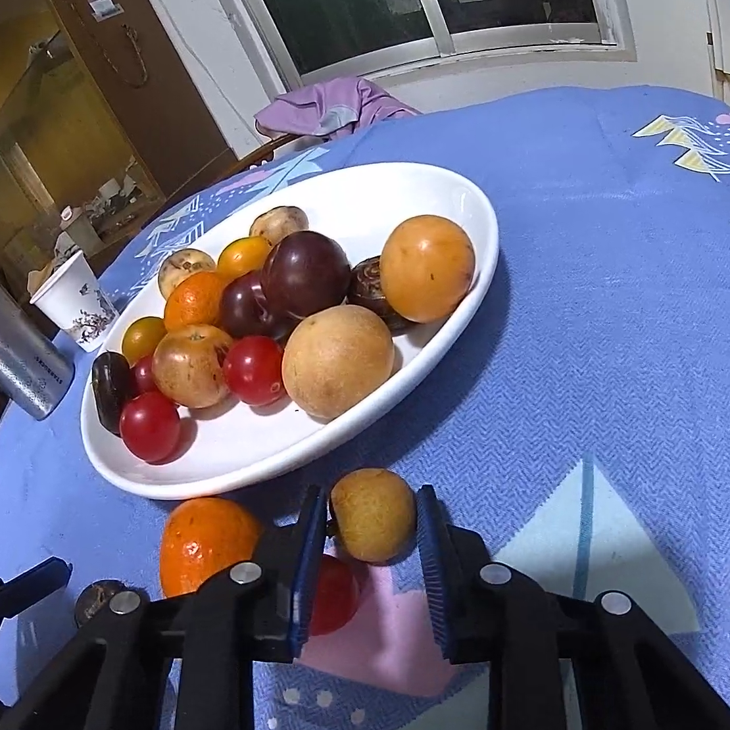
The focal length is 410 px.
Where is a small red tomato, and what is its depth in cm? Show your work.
Position in the image: (254, 358)
Opposite edges: (251, 335), (254, 405)
Span in pixels = √((254 − 251)² + (405 − 335)²) = 70 px
Physical span ≈ 2.9 cm
Distance = focal length × physical span ÷ span in pixels = 410 × 2.9 ÷ 70 = 17.0 cm
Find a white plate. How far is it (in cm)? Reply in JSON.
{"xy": [356, 206], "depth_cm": 25.5}
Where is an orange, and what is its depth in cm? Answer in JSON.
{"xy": [206, 536], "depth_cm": 10.9}
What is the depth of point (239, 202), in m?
0.400
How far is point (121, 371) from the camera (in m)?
0.176
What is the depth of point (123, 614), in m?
0.059
